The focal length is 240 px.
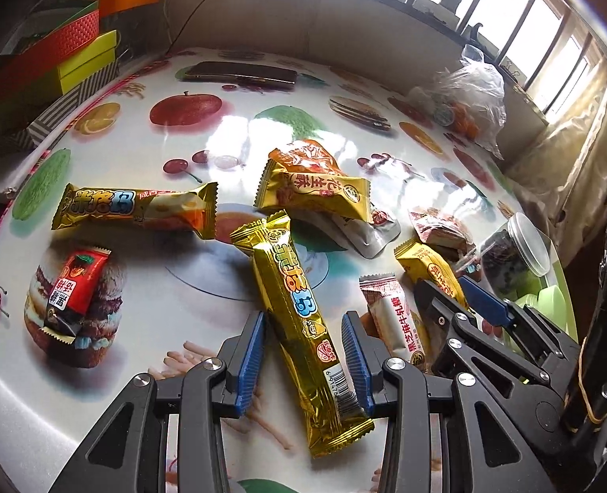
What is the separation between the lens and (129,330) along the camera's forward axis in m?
0.104

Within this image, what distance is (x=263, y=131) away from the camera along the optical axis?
0.217 meters

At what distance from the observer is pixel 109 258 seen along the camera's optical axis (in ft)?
0.389

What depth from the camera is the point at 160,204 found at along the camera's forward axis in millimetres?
124

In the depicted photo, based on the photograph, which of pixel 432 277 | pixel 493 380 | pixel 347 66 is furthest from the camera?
pixel 347 66

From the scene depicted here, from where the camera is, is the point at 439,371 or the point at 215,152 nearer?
the point at 439,371

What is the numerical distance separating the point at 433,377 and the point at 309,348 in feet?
0.191

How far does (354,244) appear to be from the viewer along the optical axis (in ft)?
0.556

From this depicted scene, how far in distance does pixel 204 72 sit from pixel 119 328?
342 millimetres

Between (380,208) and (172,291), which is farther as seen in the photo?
(380,208)

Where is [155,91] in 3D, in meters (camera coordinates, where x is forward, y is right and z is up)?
(0.229, -0.194, 0.208)

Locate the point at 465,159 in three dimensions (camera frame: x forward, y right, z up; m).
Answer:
(0.340, 0.283, 0.156)

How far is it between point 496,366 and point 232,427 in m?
0.129

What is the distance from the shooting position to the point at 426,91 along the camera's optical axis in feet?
1.245

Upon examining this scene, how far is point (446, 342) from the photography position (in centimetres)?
8.9

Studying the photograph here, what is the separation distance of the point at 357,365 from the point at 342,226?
108mm

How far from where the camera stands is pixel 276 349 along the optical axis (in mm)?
122
